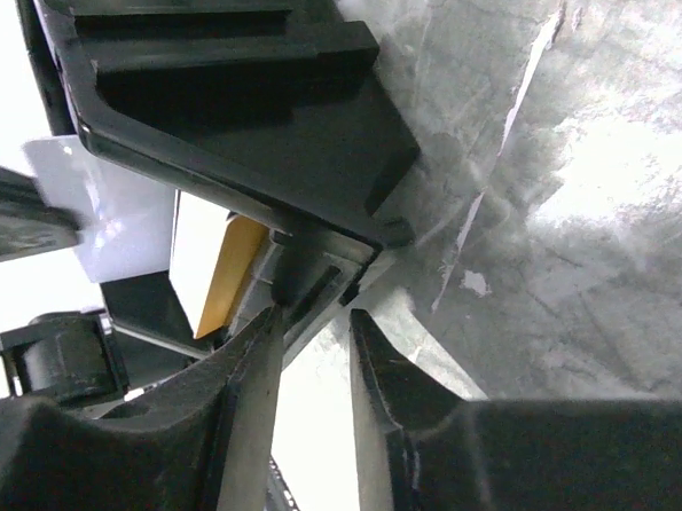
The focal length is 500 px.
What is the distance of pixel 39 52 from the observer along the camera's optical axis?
0.208 m

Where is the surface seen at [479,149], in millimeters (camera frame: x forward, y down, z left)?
(115, -24, -32)

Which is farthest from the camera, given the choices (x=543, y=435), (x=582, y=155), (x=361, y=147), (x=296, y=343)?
(x=296, y=343)

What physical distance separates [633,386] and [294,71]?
0.329 feet

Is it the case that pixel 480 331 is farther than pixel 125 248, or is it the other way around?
pixel 125 248

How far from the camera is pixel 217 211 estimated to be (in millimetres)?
125

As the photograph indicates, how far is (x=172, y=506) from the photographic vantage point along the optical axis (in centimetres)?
5.7

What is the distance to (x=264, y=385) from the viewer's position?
0.112m

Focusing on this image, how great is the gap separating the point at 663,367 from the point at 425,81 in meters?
0.081

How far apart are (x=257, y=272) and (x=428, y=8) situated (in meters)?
0.082

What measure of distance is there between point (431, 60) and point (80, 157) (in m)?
0.091

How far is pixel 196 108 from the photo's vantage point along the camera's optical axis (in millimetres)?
106

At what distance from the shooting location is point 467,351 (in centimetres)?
13.7

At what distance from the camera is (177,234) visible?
0.512ft

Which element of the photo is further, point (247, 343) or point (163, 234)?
point (163, 234)

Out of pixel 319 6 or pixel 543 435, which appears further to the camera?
pixel 319 6

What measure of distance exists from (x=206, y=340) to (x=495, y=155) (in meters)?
0.126

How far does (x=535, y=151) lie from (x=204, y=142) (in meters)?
0.068

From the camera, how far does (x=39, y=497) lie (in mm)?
34

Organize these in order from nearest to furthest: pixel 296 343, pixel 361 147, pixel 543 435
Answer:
pixel 543 435, pixel 361 147, pixel 296 343

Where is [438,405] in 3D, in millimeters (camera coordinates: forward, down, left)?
(76, 23, -15)

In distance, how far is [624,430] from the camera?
0.106ft

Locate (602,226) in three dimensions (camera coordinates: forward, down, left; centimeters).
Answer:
(9.4, -0.6, -4.9)
